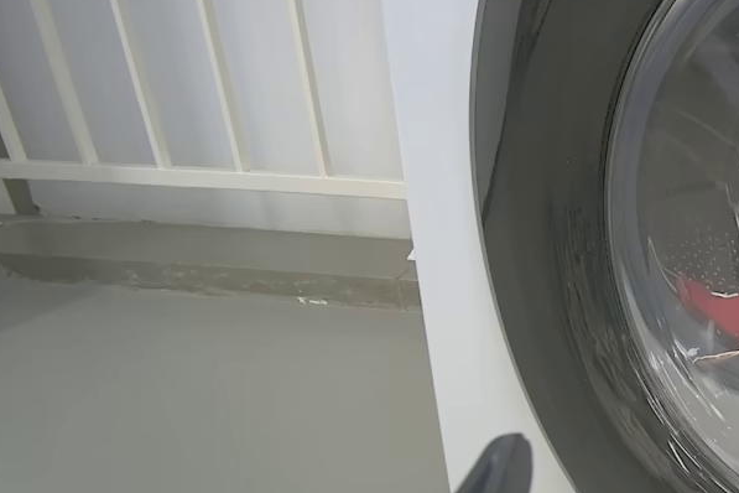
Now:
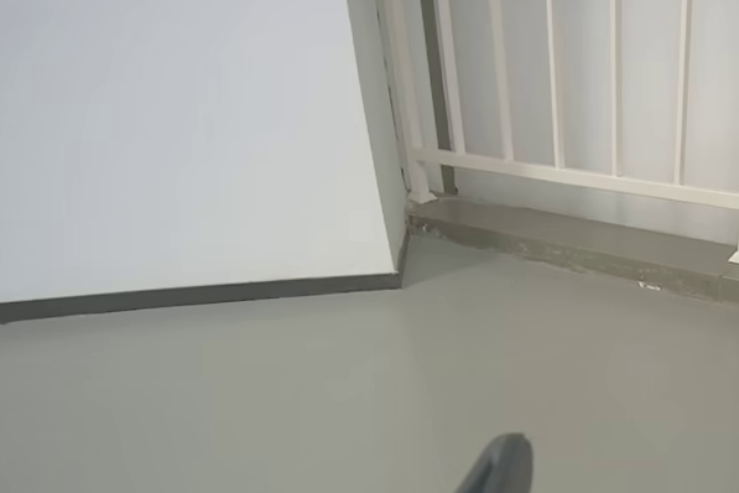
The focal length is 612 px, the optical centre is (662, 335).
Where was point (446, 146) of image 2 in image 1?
[0, 154]
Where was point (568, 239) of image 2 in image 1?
[195, 257]
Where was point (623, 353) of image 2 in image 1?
[273, 394]
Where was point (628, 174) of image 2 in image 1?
[260, 169]
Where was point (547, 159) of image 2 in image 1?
[145, 158]
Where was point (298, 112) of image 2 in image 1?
out of view
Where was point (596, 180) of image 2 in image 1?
[221, 178]
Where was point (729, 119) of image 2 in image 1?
[372, 95]
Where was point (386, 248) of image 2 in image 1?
out of view
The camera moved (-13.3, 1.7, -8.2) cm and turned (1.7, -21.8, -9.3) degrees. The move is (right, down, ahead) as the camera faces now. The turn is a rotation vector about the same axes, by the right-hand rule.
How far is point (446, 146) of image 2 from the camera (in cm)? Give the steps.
Same point in image 1: (0, 154)
Lens distortion: too large to triangulate
Depth ≈ 149.2 cm
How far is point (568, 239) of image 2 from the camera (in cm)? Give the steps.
Same point in image 1: (195, 257)
Lens distortion: too large to triangulate
Depth ≈ 137.0 cm
